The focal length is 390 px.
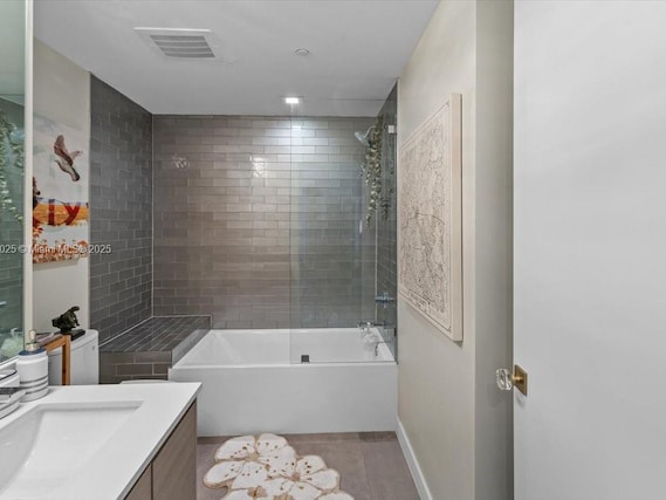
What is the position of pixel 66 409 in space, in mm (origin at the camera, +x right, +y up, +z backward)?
(-856, -511, -1274)

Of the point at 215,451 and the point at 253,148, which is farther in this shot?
the point at 253,148

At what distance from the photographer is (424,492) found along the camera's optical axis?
205 centimetres

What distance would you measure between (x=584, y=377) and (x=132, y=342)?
2.92 metres

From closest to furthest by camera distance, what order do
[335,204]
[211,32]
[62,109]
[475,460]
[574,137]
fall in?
1. [574,137]
2. [475,460]
3. [211,32]
4. [62,109]
5. [335,204]

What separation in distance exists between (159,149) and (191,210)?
0.63 meters

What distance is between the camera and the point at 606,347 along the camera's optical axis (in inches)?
30.3

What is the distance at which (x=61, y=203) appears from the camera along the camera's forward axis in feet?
8.00

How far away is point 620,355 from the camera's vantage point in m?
0.73

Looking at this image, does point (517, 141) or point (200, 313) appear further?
point (200, 313)

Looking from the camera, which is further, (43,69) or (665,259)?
(43,69)

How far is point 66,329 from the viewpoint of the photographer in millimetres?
2164

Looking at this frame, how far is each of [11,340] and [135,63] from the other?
1.83m

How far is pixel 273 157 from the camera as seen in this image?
11.9ft

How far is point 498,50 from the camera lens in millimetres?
1380

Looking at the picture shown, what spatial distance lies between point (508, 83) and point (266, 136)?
261cm

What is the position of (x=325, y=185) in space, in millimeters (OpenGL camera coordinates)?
(-56, 519, -3177)

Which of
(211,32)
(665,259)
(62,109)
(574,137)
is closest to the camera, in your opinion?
(665,259)

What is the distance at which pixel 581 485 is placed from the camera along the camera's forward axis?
2.79 ft

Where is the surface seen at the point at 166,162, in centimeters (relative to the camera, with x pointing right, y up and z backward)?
(-154, 81, -366)

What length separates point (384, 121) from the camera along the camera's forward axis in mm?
3062

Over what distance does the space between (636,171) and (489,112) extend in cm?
77

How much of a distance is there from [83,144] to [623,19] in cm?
296
